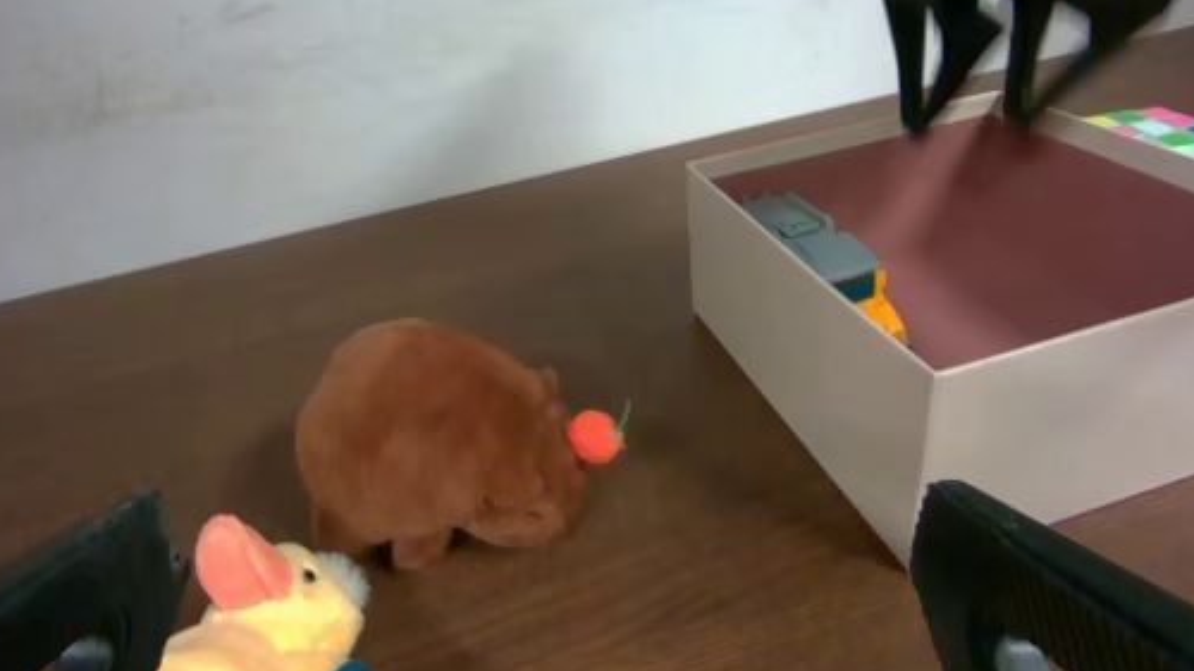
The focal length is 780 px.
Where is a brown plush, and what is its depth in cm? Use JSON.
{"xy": [433, 421], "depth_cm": 28.3}
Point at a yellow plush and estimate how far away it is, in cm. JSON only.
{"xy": [278, 629], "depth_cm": 24.1}
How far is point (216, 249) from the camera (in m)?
0.596
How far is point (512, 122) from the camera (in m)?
0.619
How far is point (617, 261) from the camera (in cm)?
50.5
